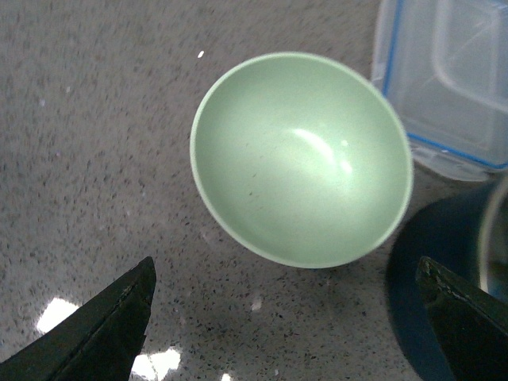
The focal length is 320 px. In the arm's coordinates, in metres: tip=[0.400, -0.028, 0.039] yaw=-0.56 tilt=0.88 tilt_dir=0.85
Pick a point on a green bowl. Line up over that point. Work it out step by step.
Green bowl: pixel (302, 159)
Where the gripper would land: (230, 286)
Error right in the picture ≈ 0.046 m
Error up in the picture ≈ 0.090 m
Picture right, in the arm's axes = (cos(yaw), sin(yaw)) = (cos(-0.56), sin(-0.56)) = (0.847, -0.531)
Picture up, in the arm's axes = (-sin(yaw), cos(yaw)) = (0.531, 0.847)
Move = error right × picture right + error up × picture up = 0.046 × (0.847, -0.531) + 0.090 × (0.531, 0.847) = (0.087, 0.052) m
Target = tip + move = (0.400, -0.028) + (0.087, 0.052) = (0.487, 0.024) m
Distance to move = √(0.087² + 0.052²) = 0.101 m
Lined up to begin with (within 0.02 m)? 0.101 ≥ 0.02, so no
